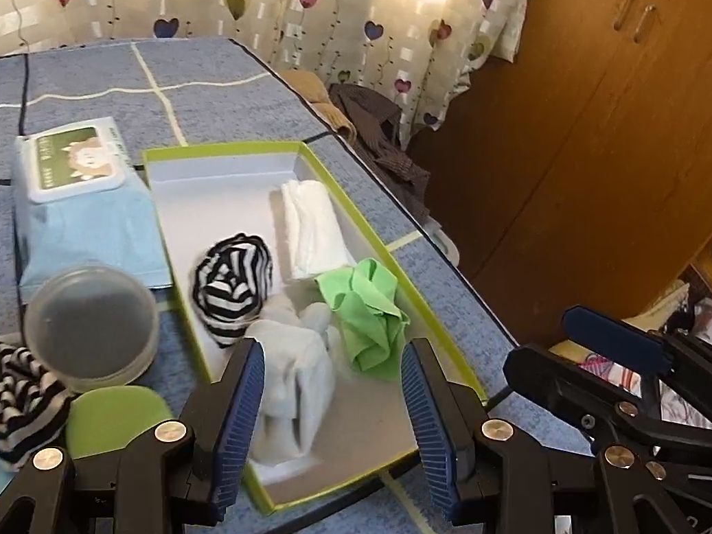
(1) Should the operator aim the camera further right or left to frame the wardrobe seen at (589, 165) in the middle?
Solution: right
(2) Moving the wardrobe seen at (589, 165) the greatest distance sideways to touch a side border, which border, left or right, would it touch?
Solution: left
